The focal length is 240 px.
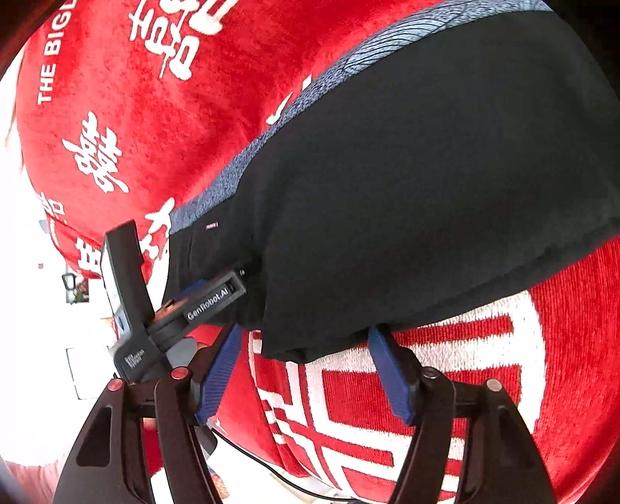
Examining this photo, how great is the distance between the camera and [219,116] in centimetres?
26.6

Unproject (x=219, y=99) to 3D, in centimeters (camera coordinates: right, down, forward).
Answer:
(-11.0, -21.0, 23.8)

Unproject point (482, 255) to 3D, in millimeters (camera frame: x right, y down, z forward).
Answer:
(71, -3, 76)

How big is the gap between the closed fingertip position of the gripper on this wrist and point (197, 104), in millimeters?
304

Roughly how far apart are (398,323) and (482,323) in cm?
4.4

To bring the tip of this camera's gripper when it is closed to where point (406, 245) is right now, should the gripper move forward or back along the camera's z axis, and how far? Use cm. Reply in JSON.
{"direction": "back", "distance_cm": 3.4}

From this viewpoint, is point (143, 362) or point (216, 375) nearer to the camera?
point (216, 375)

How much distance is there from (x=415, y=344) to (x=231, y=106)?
0.327 m

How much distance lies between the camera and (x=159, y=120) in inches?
9.97

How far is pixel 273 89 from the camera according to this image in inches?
9.32

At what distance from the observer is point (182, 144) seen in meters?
0.305

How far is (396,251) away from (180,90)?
1.037ft

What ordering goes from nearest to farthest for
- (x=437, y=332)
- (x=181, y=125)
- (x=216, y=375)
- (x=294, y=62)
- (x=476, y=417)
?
(x=476, y=417) < (x=216, y=375) < (x=437, y=332) < (x=294, y=62) < (x=181, y=125)

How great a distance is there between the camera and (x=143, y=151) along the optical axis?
0.298 meters

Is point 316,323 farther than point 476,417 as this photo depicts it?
Yes

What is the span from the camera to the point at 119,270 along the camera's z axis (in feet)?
0.397

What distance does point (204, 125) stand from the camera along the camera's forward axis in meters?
0.277

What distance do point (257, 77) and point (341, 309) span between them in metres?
0.275

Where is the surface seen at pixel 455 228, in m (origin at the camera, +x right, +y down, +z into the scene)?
(0.061, -0.014, 0.082)

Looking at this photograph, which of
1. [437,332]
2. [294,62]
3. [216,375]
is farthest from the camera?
[294,62]

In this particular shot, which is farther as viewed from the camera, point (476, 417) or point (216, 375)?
point (216, 375)

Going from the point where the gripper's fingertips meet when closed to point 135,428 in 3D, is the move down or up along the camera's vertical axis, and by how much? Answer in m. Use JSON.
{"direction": "down", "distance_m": 0.021}

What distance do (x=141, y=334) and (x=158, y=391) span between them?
0.259 ft

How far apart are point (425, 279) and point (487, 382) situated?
0.169 ft

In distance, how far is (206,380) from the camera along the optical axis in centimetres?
7.3

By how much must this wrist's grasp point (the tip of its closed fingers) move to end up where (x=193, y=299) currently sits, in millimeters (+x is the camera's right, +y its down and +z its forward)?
(-69, -15, 4)

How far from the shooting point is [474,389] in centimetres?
6.2
